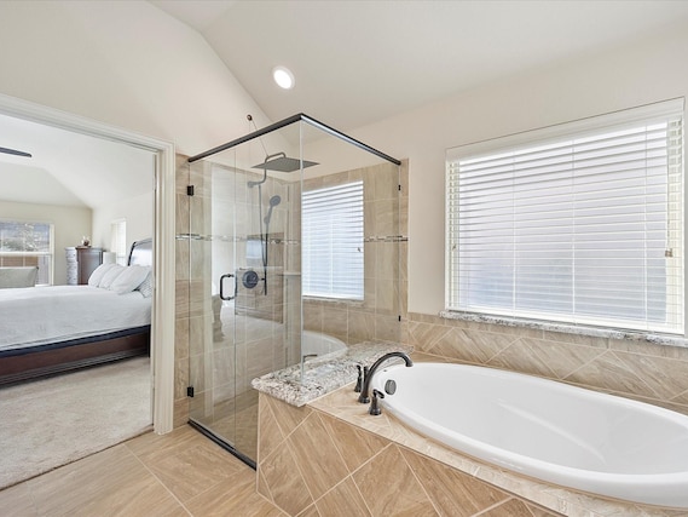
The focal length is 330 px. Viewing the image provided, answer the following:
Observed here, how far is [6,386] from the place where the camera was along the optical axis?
125 inches

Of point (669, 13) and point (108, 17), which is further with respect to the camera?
point (108, 17)

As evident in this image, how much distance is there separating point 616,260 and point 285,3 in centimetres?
241

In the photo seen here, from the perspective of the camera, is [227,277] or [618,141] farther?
[227,277]

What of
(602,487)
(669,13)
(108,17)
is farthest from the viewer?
(108,17)

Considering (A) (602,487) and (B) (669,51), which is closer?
(A) (602,487)

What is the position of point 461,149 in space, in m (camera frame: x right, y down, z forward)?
(0.78, -0.72, 2.15)

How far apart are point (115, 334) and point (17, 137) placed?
2.84 metres

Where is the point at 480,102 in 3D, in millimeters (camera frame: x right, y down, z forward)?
(882, -1002, 2066)

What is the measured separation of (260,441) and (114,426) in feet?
4.78

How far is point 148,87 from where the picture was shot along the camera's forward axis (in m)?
2.18

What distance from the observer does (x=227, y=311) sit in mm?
2384

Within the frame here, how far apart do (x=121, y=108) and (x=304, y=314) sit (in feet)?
5.58

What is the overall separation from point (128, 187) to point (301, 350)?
4.77m

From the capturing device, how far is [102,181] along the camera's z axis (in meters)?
5.39

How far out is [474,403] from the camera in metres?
1.83

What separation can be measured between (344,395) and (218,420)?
1202 mm

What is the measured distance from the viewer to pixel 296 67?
7.88 ft

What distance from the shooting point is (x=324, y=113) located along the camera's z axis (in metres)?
2.67

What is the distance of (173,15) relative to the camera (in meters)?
2.27

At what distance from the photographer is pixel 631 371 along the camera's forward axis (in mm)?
1579

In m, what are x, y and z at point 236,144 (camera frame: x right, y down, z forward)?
(-0.73, -0.77, 2.25)

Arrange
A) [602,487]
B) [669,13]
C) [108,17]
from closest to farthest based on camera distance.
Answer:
[602,487]
[669,13]
[108,17]
